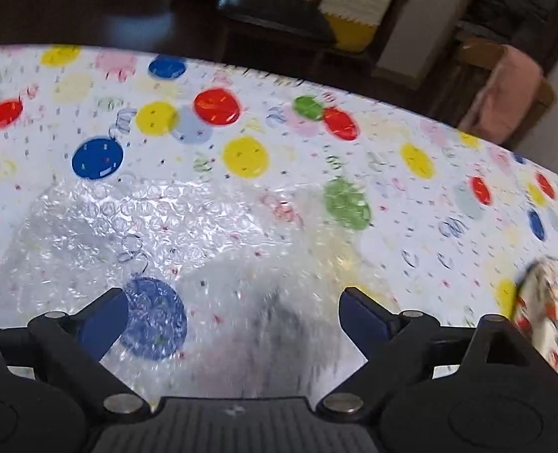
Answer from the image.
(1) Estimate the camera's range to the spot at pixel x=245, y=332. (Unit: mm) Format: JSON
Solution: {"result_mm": 219}
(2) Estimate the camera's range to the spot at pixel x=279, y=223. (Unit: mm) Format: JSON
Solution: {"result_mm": 271}
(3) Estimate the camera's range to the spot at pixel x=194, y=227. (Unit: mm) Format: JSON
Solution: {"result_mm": 247}
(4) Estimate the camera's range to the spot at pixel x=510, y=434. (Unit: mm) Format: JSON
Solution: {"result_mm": 47}
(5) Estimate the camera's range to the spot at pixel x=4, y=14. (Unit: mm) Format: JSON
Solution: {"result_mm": 1383}
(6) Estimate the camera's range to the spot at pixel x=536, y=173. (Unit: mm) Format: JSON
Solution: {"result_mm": 471}
